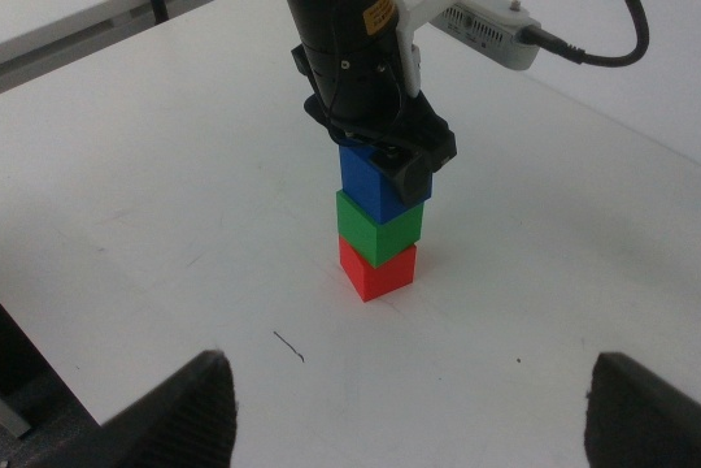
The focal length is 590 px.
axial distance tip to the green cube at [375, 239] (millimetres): 311
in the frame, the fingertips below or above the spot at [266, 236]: below
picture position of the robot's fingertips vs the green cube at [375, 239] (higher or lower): lower
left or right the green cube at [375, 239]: left
